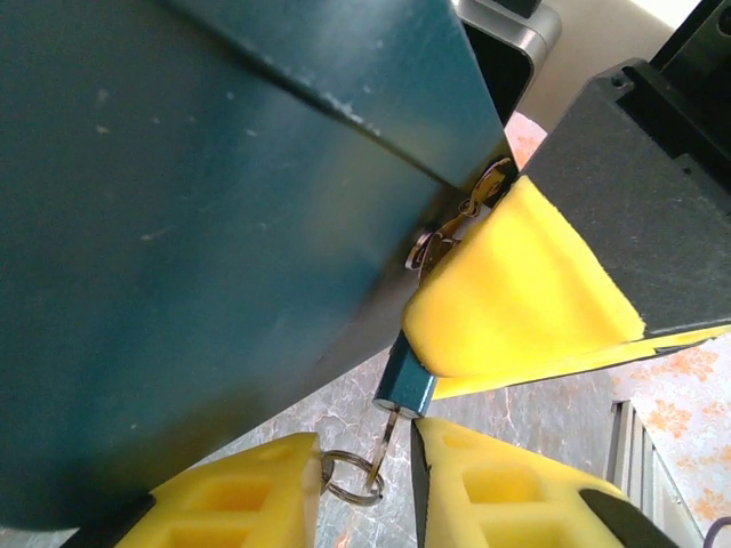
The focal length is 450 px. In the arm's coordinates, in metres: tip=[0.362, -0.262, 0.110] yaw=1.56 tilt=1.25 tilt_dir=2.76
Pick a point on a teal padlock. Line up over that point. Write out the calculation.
Teal padlock: at (406, 386)
Where the gripper would land: (149, 498)
Offset right in the image ≈ 0.001 m
Offset up in the image ≈ 0.009 m
Image right, in the arm's axes = (cos(yaw), sin(yaw)) = (cos(1.56), sin(1.56)) = (0.011, 1.000)
Image up, in the arm's axes = (-sin(yaw), cos(yaw)) = (-1.000, 0.011)
Move = offset right × image right + offset up × image up = 0.001 × (0.011, 1.000) + 0.009 × (-1.000, 0.011) = (-0.009, 0.001) m
Target = tip + move = (0.362, -0.262) + (-0.009, 0.001) = (0.353, -0.261) m
Length of the move = √((-0.009)² + 0.001²) = 0.009 m
Lined up before moving (within 0.02 m)? 0.009 < 0.02, so yes
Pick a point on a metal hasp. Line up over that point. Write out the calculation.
Metal hasp: at (457, 227)
Where the gripper would land: (149, 498)
Offset right in the image ≈ 0.000 m
Offset up in the image ≈ 0.041 m
Image right, in the arm's axes = (cos(yaw), sin(yaw)) = (cos(1.56), sin(1.56)) = (0.011, 1.000)
Image up, in the arm's axes = (-sin(yaw), cos(yaw)) = (-1.000, 0.011)
Move = offset right × image right + offset up × image up = 0.000 × (0.011, 1.000) + 0.041 × (-1.000, 0.011) = (-0.041, 0.000) m
Target = tip + move = (0.362, -0.262) + (-0.041, 0.000) = (0.321, -0.262) m
Length of the move = √((-0.041)² + 0.000²) = 0.041 m
Lined up before moving (within 0.02 m)? 0.041 ≥ 0.02, so no
